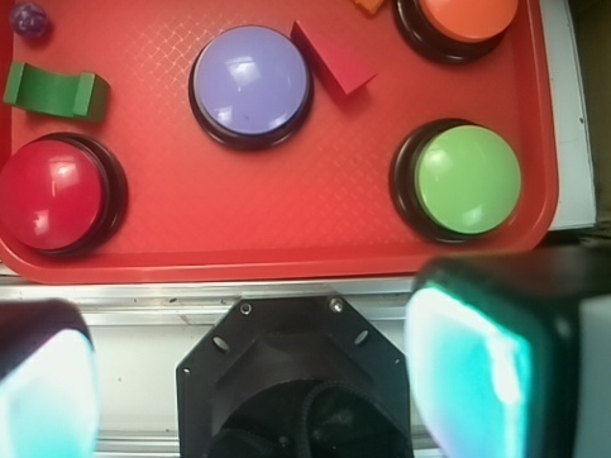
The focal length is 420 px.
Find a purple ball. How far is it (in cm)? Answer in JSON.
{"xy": [29, 18], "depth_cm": 28.1}
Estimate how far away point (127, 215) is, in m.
0.29
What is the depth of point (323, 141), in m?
0.30
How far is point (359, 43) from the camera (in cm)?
30.1
